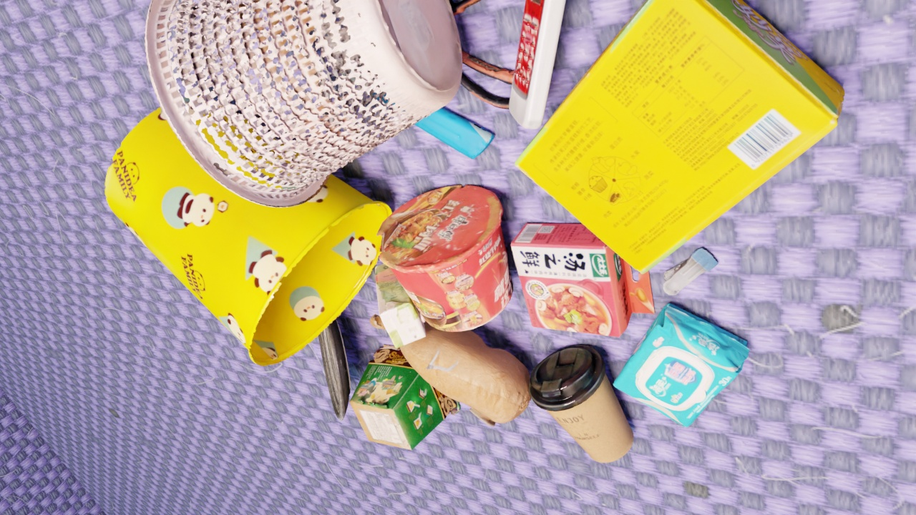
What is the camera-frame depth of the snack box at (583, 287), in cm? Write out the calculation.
Edge pixels: (519, 278), (650, 278)
Physical size across the view ~ 13.7 cm
Apparent size = 650 - 519 = 131 px
Focal length ~ 660 px
Distance from the camera = focal length * physical size / apparent size = 660 * 13.7 / 131 = 69.0 cm
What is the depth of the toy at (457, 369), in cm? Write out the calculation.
Edge pixels: (407, 344), (518, 416)
Physical size across the view ~ 16.1 cm
Apparent size = sqrt((518 - 407)**2 + (416 - 344)**2) = 132 px
Distance from the camera = focal length * physical size / apparent size = 660 * 16.1 / 132 = 80.5 cm
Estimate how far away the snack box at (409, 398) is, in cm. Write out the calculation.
Edge pixels: (369, 362), (438, 424)
Physical size across the view ~ 13.1 cm
Apparent size = sqrt((438 - 369)**2 + (424 - 362)**2) = 93 px
Distance from the camera = focal length * physical size / apparent size = 660 * 13.1 / 93 = 93.0 cm
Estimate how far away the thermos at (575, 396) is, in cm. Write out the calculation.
Edge pixels: (559, 349), (605, 463)
Physical size across the view ~ 14.3 cm
Apparent size = sqrt((605 - 559)**2 + (463 - 349)**2) = 123 px
Distance from the camera = focal length * physical size / apparent size = 660 * 14.3 / 123 = 76.7 cm
